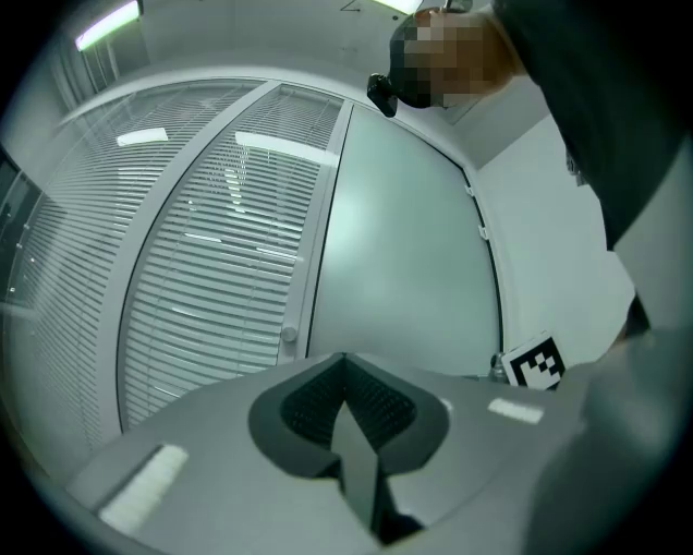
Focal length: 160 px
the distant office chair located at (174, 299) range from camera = not in the image
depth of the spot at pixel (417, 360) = 16.2 inches
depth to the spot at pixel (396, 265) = 18.2 inches
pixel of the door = (413, 248)
